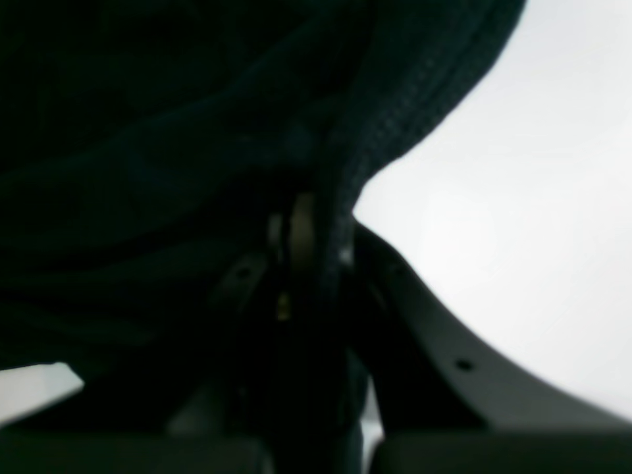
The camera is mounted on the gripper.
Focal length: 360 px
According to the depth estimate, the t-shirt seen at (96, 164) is 160 mm from the camera.
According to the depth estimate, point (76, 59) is 170 mm from the camera.
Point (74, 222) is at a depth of 167 mm.
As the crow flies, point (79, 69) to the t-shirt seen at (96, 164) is 49 mm.
